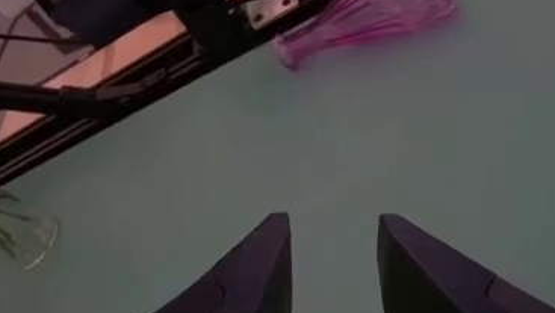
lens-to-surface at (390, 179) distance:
12.7 inches
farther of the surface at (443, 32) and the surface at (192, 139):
The surface at (192, 139)
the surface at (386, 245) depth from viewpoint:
3.8 inches
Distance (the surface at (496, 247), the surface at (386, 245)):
7.7 inches
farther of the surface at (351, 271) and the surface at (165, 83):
The surface at (165, 83)
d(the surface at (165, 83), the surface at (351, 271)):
11.5 inches
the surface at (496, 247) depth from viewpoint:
10.4 inches
